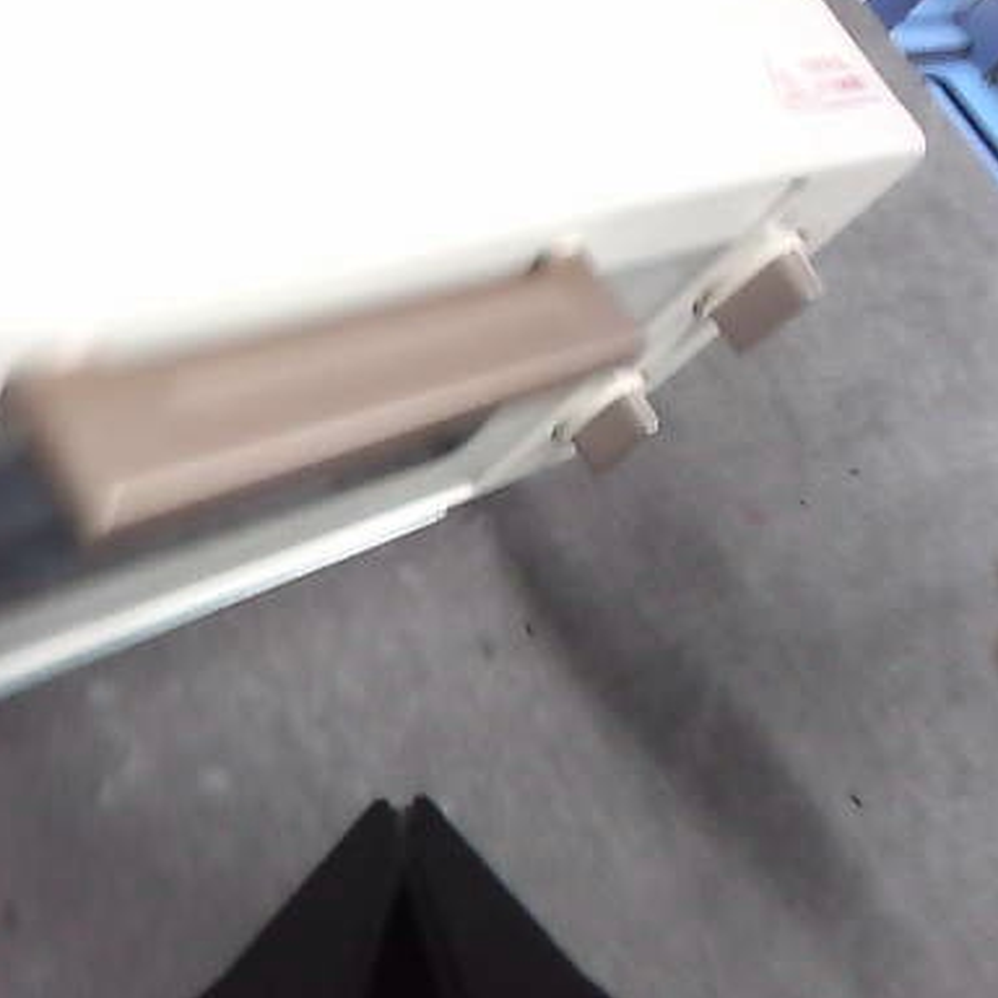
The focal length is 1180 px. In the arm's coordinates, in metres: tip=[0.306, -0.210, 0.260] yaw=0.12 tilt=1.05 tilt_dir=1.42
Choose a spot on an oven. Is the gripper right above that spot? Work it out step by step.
Oven: at (74, 159)
Where the gripper would land: below the image
Error right in the image ≈ -0.049 m
Error up in the image ≈ 0.107 m
Image right, in the arm's axes = (cos(yaw), sin(yaw)) = (cos(0.12), sin(0.12)) = (0.993, 0.120)
Image up, in the arm's axes = (-sin(yaw), cos(yaw)) = (-0.120, 0.993)
Move = error right * image right + error up * image up = -0.049 * (0.993, 0.120) + 0.107 * (-0.120, 0.993) = (-0.061, 0.100) m
Target = tip + move = (0.306, -0.210) + (-0.061, 0.100) = (0.245, -0.110) m
Length of the move = sqrt((-0.061)^2 + 0.100^2) = 0.117 m
Lined up (within 0.02 m)? 0.117 >= 0.02, so no
